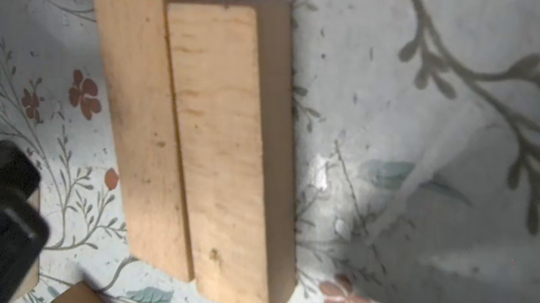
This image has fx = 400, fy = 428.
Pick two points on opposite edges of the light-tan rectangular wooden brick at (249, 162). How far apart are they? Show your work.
Actual size ≈ 2.7 cm
Opposite edges: (182, 164), (292, 161)
Size in the image = sqrt((292 - 182)^2 + (164 - 161)^2) = 110 px
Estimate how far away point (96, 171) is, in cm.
14.7
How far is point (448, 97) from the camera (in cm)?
7.9
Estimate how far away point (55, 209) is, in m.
0.169
